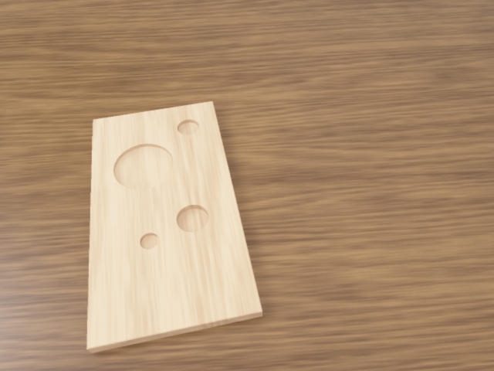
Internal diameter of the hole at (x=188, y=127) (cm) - 2 cm
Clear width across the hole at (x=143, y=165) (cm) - 5 cm
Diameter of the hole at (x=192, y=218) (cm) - 2 cm
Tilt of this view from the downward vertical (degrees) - 37°
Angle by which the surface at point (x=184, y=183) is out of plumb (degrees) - 90°
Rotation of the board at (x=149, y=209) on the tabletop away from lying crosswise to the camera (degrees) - 78°
